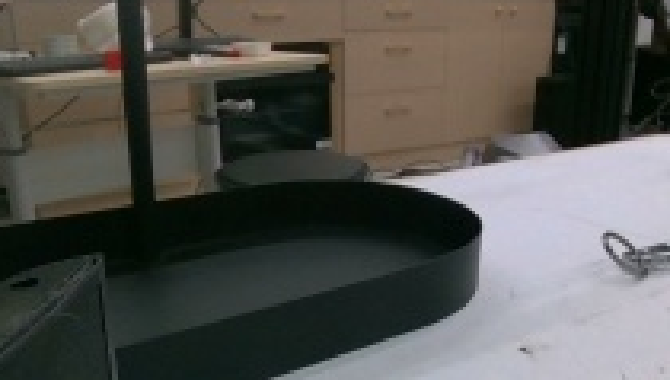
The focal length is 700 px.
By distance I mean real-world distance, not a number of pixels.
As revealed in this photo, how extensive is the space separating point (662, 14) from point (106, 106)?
269.0 cm

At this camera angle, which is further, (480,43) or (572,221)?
(480,43)

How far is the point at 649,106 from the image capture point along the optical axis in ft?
11.660

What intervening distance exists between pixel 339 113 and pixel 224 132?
1.692 ft

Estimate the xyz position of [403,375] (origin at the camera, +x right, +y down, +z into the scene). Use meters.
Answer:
(0.026, 0.071, 0.259)

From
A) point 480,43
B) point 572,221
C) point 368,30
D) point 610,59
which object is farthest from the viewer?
point 480,43

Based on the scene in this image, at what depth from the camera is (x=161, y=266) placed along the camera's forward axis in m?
0.371

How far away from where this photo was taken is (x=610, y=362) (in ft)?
0.868

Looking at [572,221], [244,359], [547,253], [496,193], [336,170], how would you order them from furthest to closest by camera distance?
[336,170] → [496,193] → [572,221] → [547,253] → [244,359]

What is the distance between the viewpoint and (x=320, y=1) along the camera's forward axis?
2.897 meters

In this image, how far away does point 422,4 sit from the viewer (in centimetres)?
316.0

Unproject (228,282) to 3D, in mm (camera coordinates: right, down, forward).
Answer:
(-54, 47, 351)

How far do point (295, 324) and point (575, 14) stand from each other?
367.1cm

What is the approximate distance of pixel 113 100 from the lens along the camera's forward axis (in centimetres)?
229.6

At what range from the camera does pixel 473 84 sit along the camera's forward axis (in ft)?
11.237

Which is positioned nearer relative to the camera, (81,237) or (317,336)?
(317,336)

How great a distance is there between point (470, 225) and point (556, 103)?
3192 millimetres

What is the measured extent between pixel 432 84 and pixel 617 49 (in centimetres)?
175.6

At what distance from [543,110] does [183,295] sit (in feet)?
10.920

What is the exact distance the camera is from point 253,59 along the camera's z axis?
1.728m

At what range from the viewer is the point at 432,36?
3.235 meters

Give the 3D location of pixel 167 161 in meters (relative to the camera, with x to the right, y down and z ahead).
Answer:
(-0.491, -0.081, 2.068)
